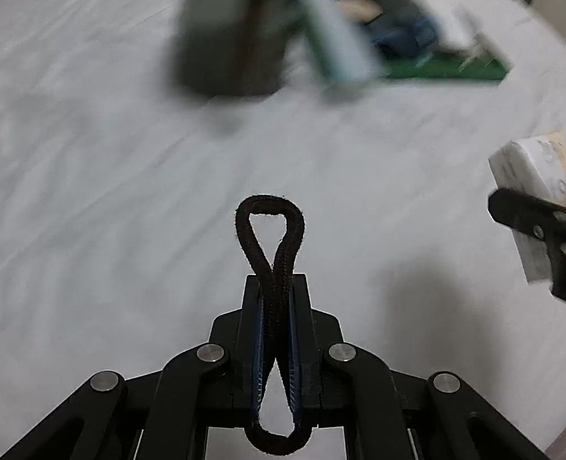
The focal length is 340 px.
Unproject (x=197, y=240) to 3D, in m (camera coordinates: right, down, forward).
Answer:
(-0.059, 0.008, 0.236)

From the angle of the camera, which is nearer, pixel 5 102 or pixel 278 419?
pixel 278 419

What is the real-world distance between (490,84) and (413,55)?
0.467ft

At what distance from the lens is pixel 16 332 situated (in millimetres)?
185

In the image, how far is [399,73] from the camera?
1.099 ft

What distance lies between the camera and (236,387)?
0.070 metres

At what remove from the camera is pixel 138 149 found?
0.261m

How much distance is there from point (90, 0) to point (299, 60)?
33.2 centimetres

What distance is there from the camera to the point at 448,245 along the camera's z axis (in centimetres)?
26.4

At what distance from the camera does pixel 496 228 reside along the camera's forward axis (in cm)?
27.9

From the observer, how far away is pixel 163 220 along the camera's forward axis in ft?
0.783

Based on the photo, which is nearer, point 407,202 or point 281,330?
point 281,330

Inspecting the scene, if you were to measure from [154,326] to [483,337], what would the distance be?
0.246m

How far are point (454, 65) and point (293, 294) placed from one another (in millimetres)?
382

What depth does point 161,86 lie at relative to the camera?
29.4 centimetres

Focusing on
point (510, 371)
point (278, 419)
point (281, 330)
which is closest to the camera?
point (281, 330)

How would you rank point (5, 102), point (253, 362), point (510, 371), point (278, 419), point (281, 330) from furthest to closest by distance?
1. point (5, 102)
2. point (510, 371)
3. point (278, 419)
4. point (281, 330)
5. point (253, 362)

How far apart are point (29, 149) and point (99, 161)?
0.082 meters

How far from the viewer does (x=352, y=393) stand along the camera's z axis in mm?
66

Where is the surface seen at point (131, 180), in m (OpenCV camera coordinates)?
(-0.118, -0.037, 0.248)

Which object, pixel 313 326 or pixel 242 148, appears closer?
pixel 313 326

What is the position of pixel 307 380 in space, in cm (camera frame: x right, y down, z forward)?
(0.6, 3.3, 7.1)

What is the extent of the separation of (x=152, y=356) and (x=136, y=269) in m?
0.061
